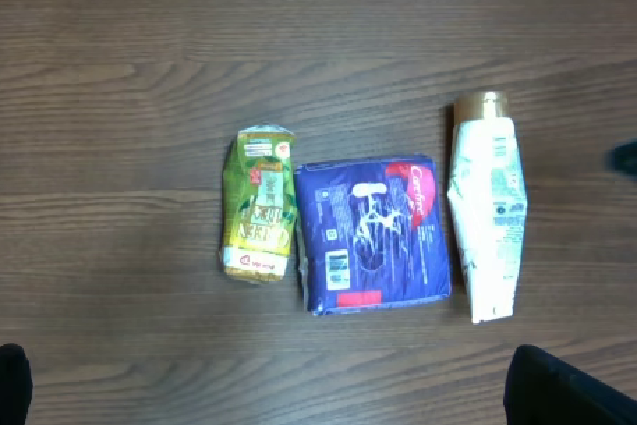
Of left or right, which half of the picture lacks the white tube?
left
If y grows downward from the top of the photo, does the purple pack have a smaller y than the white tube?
no
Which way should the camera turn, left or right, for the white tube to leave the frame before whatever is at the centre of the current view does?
left
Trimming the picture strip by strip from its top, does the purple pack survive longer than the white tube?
yes
